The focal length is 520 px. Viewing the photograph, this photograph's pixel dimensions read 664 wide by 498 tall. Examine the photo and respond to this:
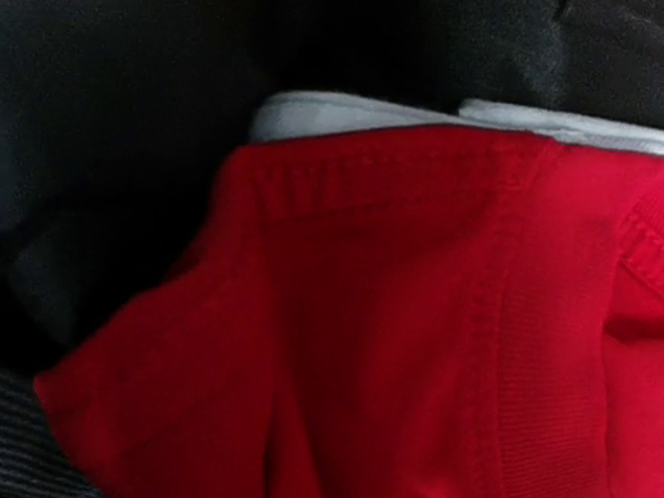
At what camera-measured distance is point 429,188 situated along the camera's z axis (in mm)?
79

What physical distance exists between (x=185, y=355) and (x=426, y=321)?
0.113 ft

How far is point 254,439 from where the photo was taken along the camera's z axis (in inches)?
2.81

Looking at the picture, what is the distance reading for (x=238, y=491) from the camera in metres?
0.07

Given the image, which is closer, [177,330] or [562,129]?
[177,330]

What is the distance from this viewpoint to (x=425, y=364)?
74mm

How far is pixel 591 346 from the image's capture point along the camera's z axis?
0.08 meters

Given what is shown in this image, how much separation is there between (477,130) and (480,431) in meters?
0.05

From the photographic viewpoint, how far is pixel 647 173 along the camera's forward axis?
3.32 inches

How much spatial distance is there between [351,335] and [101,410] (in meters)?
0.04

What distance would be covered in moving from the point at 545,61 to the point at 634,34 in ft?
0.06

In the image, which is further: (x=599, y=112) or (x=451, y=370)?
(x=599, y=112)

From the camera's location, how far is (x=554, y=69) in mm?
92

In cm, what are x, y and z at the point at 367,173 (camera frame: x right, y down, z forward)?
(0.5, -1.2, 7.9)

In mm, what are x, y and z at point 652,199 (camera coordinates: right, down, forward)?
(61, -10, 87)

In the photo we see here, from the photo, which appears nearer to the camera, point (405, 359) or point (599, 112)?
point (405, 359)

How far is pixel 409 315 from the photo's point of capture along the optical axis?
75 mm

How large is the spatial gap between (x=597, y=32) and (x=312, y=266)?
70 mm

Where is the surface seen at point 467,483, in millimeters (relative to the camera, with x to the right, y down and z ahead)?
(22, 36, 75)

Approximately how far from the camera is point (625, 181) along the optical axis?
83mm
